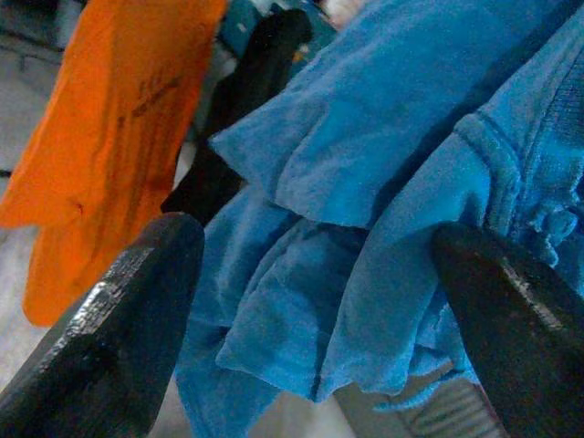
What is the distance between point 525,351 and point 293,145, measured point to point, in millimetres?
98 millimetres
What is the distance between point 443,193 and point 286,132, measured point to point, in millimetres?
66 millimetres
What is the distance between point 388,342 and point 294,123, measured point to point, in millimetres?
83 millimetres
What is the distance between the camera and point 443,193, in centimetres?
9.7 centimetres
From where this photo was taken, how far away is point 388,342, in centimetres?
11.4 centimetres
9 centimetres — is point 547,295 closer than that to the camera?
yep
